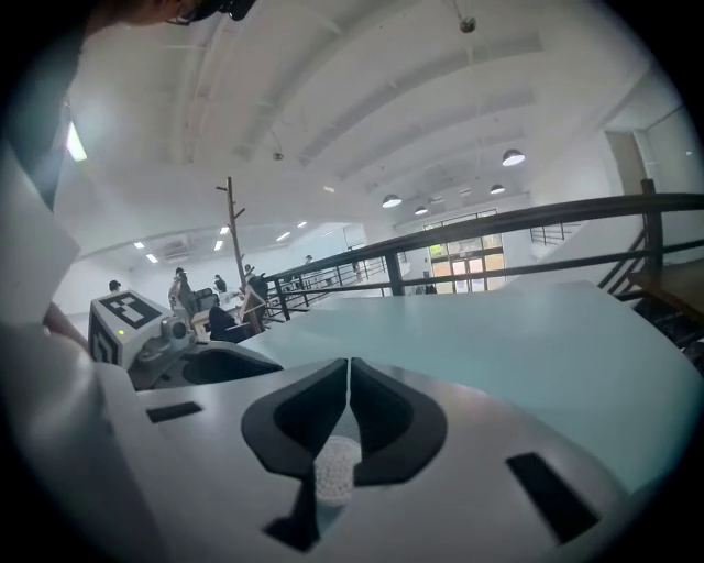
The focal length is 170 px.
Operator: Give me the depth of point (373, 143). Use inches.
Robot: 135.2 in.
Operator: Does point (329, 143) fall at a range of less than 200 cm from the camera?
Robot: Nope.
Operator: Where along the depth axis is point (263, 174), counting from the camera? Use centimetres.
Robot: 331.0 cm.
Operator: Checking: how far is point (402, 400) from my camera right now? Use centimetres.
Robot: 6.1 cm.
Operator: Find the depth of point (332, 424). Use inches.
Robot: 3.2 in.
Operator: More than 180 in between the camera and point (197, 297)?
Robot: Nope.
